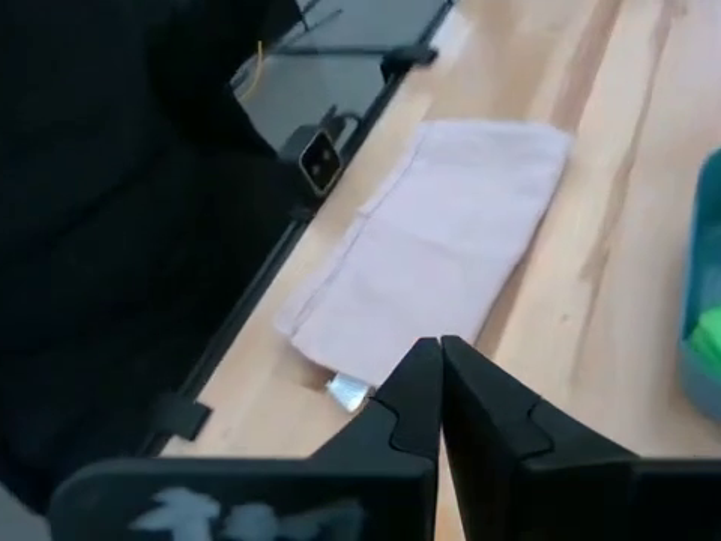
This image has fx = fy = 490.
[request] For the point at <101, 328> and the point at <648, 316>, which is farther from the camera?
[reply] the point at <101, 328>
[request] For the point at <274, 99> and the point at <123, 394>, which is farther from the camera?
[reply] the point at <274, 99>
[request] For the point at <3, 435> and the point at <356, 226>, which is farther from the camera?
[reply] the point at <3, 435>
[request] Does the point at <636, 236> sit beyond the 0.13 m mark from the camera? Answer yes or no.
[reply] yes
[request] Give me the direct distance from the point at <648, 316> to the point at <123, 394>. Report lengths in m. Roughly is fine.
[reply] 0.62 m
